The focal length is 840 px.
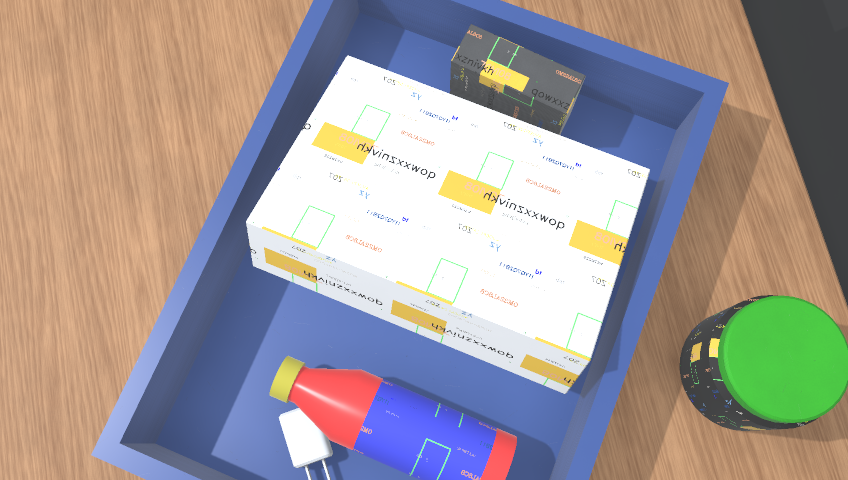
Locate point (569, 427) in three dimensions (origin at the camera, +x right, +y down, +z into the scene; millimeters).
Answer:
(104, 135, 604)

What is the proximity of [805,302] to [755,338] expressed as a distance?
41 millimetres

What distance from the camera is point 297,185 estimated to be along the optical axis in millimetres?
560

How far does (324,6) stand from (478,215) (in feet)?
0.642

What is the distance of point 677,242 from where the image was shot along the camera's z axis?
2.118 feet

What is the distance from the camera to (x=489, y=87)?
2.012ft

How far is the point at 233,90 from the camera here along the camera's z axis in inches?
26.78

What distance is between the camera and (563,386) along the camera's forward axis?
1.841 feet

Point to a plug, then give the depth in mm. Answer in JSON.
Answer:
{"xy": [305, 440], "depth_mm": 591}

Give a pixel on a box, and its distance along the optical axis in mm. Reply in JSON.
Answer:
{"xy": [451, 222], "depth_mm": 558}

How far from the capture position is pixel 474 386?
61.9 cm

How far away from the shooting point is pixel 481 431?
566mm

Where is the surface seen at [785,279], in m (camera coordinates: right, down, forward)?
(0.274, 0.030, 0.638)

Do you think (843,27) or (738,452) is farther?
(843,27)

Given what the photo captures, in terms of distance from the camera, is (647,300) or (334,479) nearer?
(647,300)

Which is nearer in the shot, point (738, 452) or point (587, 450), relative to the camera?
point (587, 450)

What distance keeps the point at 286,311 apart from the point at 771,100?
0.417 m

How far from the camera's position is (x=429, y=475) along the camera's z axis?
560 millimetres

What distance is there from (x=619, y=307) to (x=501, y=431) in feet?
0.395
